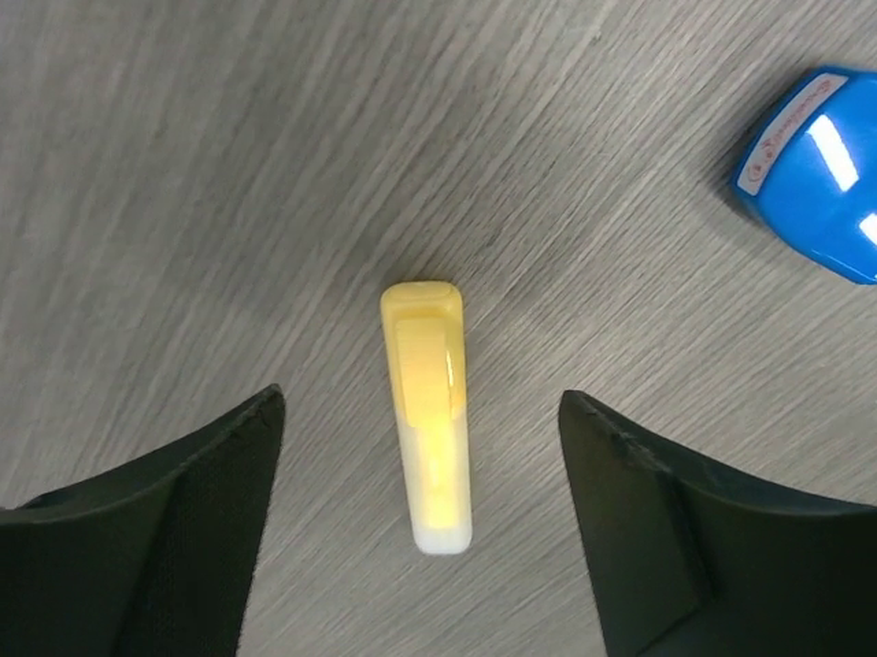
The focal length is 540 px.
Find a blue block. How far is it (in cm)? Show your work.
Pixel: (816, 171)
Edge pixels: (803, 78), (803, 255)
Size in pixels = 255 - 78 = 177 px
True size ≈ 4.2 cm
Depth = focal length * true size / size in pixels = 540 * 4.2 / 177 = 12.8 cm
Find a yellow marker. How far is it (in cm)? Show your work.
Pixel: (429, 411)
Edge pixels: (396, 420), (466, 415)
Size in pixels = sqrt((466 - 396)^2 + (420 - 415)^2) = 70 px
True size ≈ 2.2 cm
Depth = focal length * true size / size in pixels = 540 * 2.2 / 70 = 17.0 cm
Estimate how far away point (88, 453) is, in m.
0.201
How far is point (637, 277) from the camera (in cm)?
16.0
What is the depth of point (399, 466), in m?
0.204
